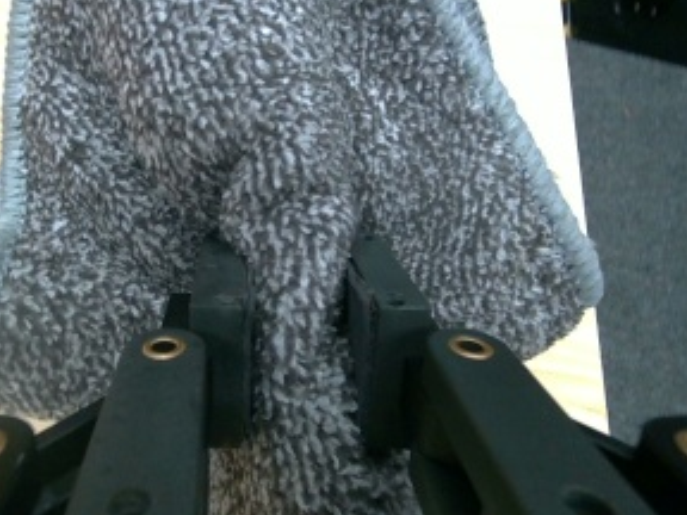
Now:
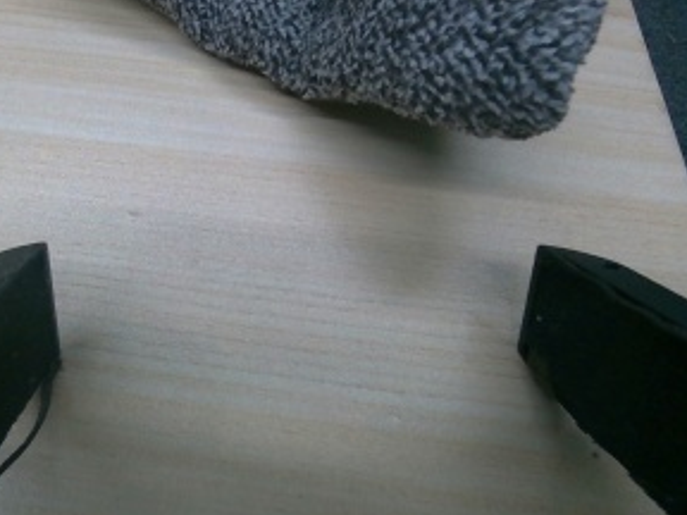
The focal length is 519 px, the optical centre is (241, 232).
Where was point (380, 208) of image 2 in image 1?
out of view
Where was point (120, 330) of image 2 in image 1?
out of view
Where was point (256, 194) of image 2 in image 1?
out of view
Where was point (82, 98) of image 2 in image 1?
hidden
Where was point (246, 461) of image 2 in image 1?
out of view
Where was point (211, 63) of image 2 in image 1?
hidden
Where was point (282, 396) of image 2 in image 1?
out of view
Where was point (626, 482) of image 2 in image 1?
out of view
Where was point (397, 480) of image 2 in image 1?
out of view
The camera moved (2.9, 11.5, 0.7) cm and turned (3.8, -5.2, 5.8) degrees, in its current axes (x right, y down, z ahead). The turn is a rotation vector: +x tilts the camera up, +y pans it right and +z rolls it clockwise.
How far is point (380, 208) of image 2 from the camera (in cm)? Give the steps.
Match in image 1: out of view, so can't triangulate
Estimated depth ≈ 11.6 cm
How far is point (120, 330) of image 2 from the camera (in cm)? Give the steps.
Match in image 1: out of view, so can't triangulate
Estimated depth ≈ 10.3 cm
